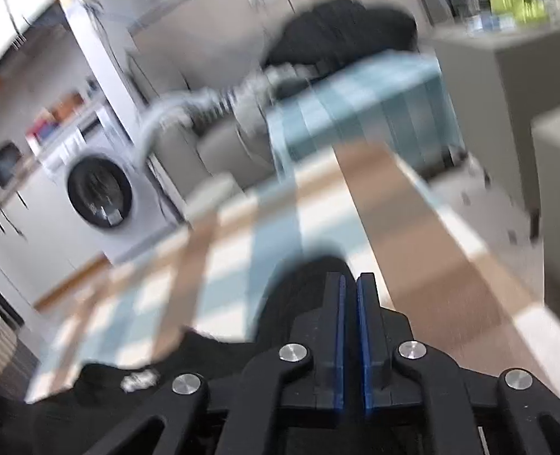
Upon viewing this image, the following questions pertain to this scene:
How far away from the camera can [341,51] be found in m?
1.486

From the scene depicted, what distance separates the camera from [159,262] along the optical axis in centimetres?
54.6

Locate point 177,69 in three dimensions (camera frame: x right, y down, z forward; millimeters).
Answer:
(-776, -1098, 2178)

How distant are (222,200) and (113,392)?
1.352 meters

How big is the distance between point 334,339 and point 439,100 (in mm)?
1093

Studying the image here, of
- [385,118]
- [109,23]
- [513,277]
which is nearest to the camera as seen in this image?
[513,277]

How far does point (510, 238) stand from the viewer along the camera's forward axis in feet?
2.394

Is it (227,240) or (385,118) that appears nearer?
(227,240)

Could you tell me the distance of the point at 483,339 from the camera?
0.171m

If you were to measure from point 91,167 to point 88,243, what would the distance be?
66.8 cm

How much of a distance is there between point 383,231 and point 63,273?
9.762 ft

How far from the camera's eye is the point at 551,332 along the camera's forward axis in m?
0.144

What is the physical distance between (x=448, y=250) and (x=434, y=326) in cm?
7.1

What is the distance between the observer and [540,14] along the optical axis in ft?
1.292

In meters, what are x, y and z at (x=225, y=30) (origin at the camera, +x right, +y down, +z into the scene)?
(-0.460, -1.414, 2.173)

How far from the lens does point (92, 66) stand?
176.4 centimetres

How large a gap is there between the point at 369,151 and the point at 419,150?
70.6cm

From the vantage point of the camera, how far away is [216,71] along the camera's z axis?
7.459 feet

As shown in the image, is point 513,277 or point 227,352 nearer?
point 513,277

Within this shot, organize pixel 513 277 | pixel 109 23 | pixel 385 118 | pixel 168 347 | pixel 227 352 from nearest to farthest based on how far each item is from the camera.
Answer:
pixel 513 277, pixel 227 352, pixel 168 347, pixel 385 118, pixel 109 23

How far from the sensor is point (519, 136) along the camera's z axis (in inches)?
19.85

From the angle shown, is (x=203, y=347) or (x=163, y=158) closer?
(x=203, y=347)

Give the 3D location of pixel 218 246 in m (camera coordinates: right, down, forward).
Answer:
(-0.087, 0.027, 0.471)
